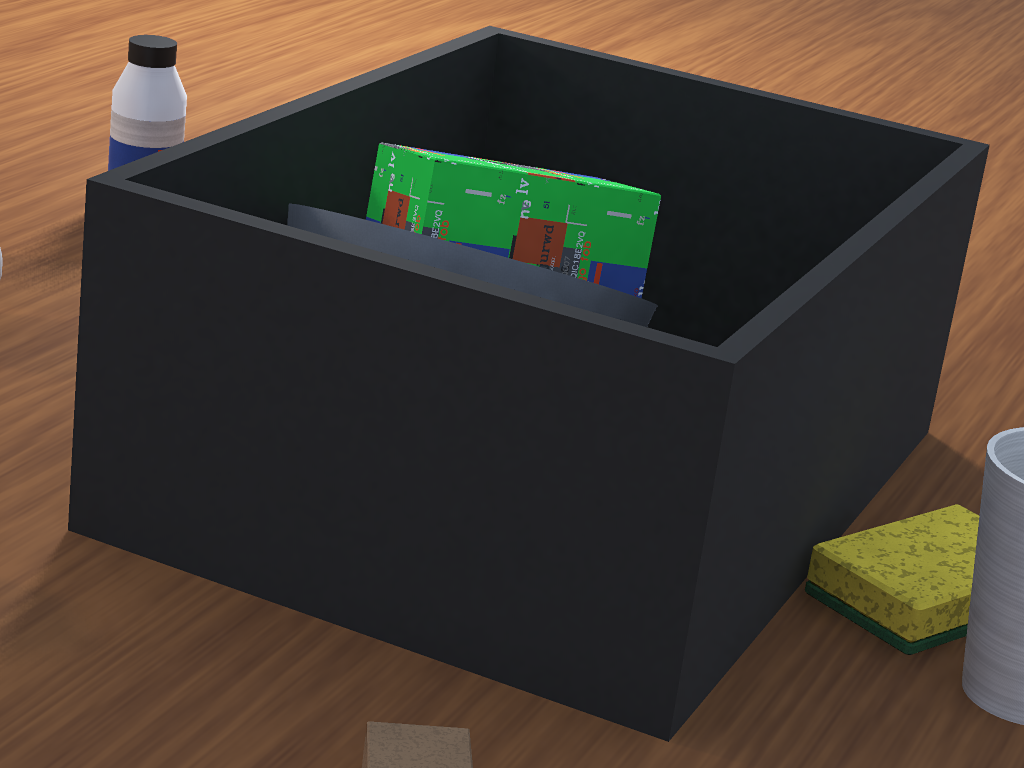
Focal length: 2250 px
Q: Need depth of the sponge at (902, 578) from the camera. Use mm. Roughly is fine. Leave out the unit.
A: 1039
Q: Find the depth of the surface at (577, 38). Use mm. Roughly is fine. Leave out the unit.
A: 2017
Q: Using depth, how far is the sponge at (902, 578) from the surface at (34, 695) (mm)? Roughly is fine. Leave out the unit.
A: 397
Q: how far away is the surface at (181, 424) from the camera in this shot
Use mm. Roughly is fine. Leave out the unit.
A: 990
Q: From this vantage point, how far off is the surface at (458, 579) (mm)? Roughly is fine. Leave out the unit.
A: 951
